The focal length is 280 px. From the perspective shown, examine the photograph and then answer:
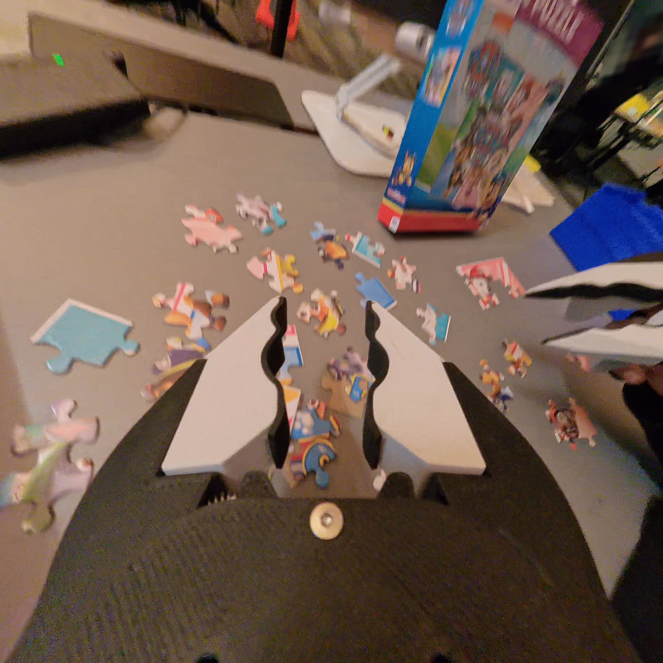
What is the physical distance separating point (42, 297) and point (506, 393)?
40.3 cm

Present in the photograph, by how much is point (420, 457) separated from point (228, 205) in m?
0.279

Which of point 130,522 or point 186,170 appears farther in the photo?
point 186,170

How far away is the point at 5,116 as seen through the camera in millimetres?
193

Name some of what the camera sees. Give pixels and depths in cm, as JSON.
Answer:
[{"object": "grey table", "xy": [107, 215], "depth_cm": 21.6}]

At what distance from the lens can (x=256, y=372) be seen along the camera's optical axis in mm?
89

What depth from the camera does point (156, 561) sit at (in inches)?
1.78

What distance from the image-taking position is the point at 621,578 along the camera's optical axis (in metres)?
0.251

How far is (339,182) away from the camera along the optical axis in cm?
35.6

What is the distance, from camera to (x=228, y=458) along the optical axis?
0.064m

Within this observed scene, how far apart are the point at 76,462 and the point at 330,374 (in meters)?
0.162

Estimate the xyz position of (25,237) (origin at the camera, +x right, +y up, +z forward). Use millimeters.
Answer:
(-205, 63, 186)

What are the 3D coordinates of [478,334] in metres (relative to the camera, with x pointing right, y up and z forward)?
(0.173, -0.003, 0.328)

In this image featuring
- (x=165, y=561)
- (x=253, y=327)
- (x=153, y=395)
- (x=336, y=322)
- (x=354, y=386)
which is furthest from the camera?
(x=336, y=322)

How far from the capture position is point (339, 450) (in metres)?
0.206

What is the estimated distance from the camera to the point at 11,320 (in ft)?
0.537

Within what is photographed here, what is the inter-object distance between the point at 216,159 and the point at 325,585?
13.71 inches

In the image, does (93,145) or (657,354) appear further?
(93,145)
